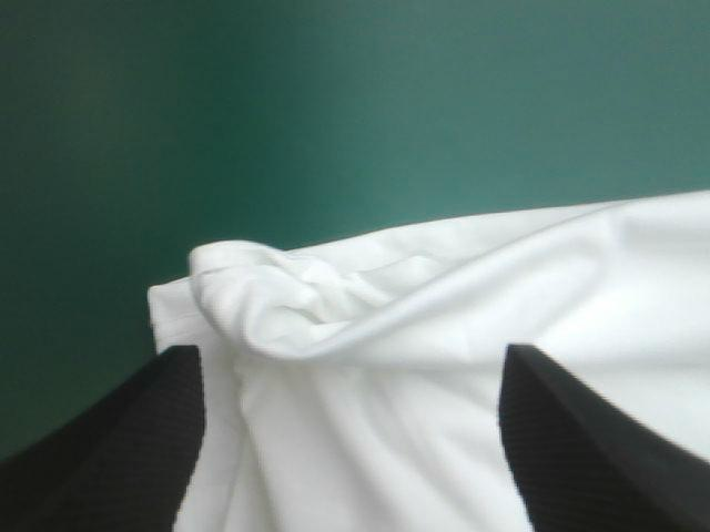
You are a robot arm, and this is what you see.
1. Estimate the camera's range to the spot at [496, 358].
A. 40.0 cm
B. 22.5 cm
B
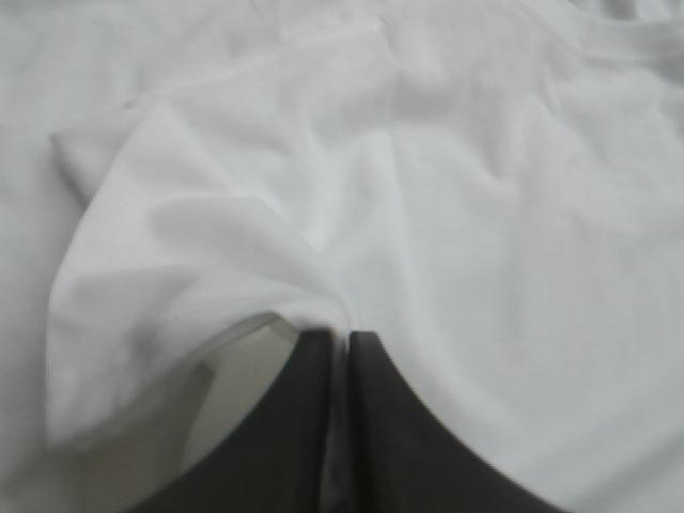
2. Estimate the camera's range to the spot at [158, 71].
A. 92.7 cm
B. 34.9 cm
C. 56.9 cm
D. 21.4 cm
D
